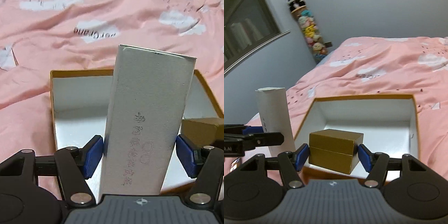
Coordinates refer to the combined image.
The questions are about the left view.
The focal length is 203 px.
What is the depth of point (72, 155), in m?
0.099
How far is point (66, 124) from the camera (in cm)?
37.6
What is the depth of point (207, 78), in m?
0.594
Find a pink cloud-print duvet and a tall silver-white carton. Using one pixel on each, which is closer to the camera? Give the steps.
Pink cloud-print duvet: pixel (113, 18), depth ≈ 62.9 cm
Tall silver-white carton: pixel (148, 116), depth ≈ 12.7 cm
Depths: 12.7 < 62.9
Closer to the camera: tall silver-white carton
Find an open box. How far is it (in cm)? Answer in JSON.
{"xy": [75, 75], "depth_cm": 32.8}
